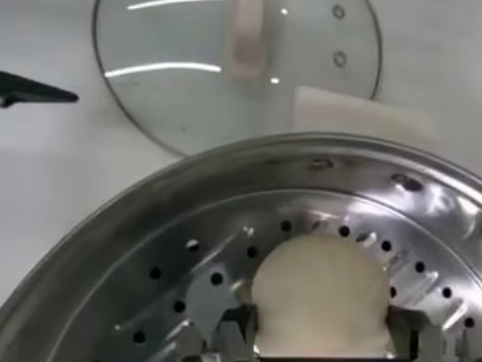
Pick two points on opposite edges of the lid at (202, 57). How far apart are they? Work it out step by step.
True size ~ 27.2 cm
Edge pixels: (97, 57), (380, 57)
Size in the image = 380 - 97 = 283 px
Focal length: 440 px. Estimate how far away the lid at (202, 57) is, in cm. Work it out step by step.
Depth = focal length * true size / size in the image = 440 * 27.2 / 283 = 42.3 cm
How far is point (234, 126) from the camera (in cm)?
40.8
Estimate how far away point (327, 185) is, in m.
0.264
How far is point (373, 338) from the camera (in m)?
0.224
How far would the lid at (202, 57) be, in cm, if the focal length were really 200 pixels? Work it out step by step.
Depth = focal length * true size / size in the image = 200 * 27.2 / 283 = 19.2 cm
